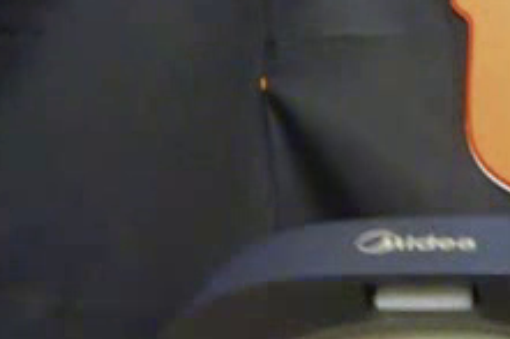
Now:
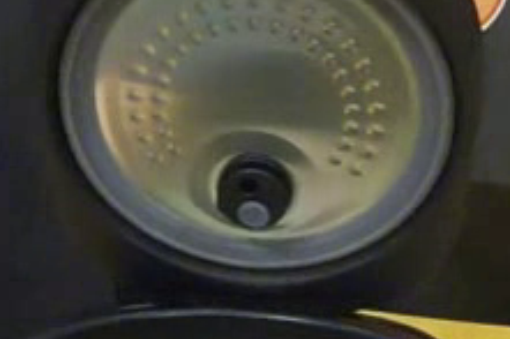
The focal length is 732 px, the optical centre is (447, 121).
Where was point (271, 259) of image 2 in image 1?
out of view
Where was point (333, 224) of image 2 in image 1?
out of view
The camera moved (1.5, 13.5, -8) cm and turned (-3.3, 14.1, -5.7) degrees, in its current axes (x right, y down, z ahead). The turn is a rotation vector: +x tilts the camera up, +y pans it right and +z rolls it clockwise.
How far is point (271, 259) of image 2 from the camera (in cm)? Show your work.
In image 1: out of view, so can't triangulate
Depth by eye: about 36.5 cm
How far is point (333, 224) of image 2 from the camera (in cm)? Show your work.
In image 1: out of view, so can't triangulate
Depth by eye: about 36.5 cm
